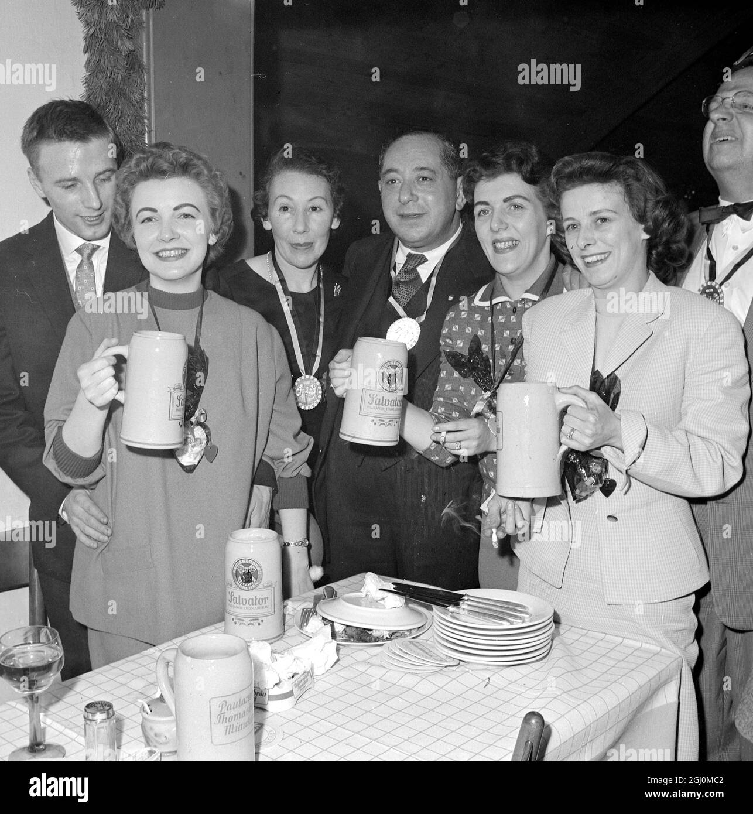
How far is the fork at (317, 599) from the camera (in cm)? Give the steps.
Edge pixels: (299, 623), (334, 588)
Actual size ≈ 10.5 cm
Apparent size = sqrt((334 - 299)^2 + (623 - 588)^2) = 49 px
Focal length ≈ 820 px
Distance from the camera = focal length * actual size / apparent size = 820 * 10.5 / 49 = 175.7 cm
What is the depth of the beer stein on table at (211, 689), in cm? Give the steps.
Edge pixels: (207, 633), (207, 761)
Actual size ≈ 16.7 cm
Apparent size = 761 - 633 = 128 px
Distance from the camera = focal length * actual size / apparent size = 820 * 16.7 / 128 = 107.0 cm
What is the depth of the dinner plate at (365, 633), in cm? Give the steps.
Edge pixels: (297, 624), (429, 627)
Actual size ≈ 26.0 cm
Apparent size = sqrt((429 - 297)^2 + (627 - 624)^2) = 132 px
Distance from the camera = focal length * actual size / apparent size = 820 * 26.0 / 132 = 161.5 cm
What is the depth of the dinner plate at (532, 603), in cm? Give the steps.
Edge pixels: (434, 609), (553, 608)
Actual size ≈ 23.5 cm
Apparent size = sqrt((553 - 434)^2 + (609 - 608)^2) = 119 px
Distance from the camera = focal length * actual size / apparent size = 820 * 23.5 / 119 = 161.9 cm
